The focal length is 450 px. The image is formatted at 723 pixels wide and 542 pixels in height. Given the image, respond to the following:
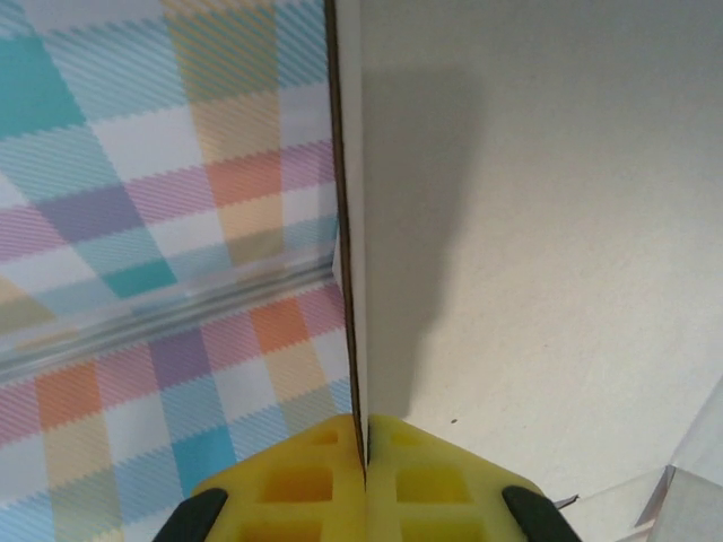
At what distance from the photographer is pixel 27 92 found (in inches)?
13.73

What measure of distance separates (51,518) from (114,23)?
2.195 feet

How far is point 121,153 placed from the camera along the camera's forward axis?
0.436 metres

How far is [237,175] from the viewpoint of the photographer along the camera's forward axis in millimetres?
530

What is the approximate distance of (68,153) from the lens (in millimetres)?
413

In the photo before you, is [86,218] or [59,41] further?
[86,218]

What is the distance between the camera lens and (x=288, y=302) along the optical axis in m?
0.818

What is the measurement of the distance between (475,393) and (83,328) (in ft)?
2.523

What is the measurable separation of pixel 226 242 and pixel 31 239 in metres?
0.235

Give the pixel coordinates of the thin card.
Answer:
[351,226]

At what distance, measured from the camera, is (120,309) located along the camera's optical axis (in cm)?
71.0

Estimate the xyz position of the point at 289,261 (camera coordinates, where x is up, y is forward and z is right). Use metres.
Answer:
(0.020, 0.783, -0.117)

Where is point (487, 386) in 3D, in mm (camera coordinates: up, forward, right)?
(-29, 112, 33)

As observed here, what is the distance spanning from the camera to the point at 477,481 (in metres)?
0.065

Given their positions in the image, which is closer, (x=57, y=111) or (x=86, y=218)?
(x=57, y=111)

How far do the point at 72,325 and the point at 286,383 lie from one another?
13.78 inches

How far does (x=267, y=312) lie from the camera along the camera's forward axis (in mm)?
805
